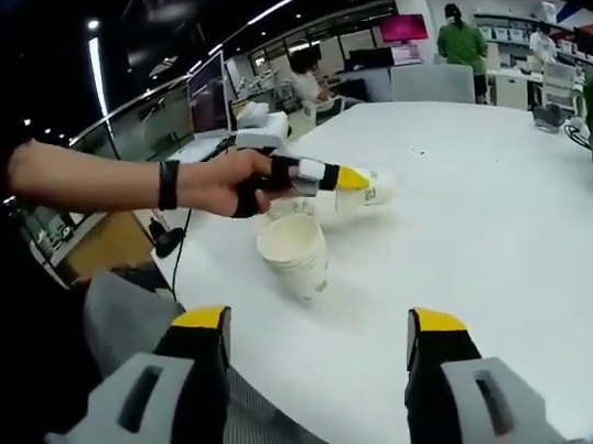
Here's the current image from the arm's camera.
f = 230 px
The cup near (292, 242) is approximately 6.5 cm in width.
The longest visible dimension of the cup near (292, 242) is 10.4 cm.
